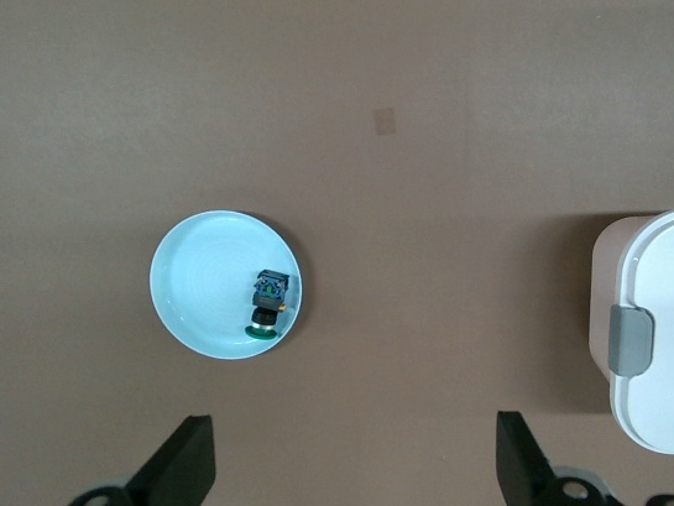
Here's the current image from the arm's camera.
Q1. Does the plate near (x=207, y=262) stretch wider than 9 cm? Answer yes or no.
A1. yes

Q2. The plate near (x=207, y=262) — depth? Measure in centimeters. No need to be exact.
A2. Close to 58 cm.

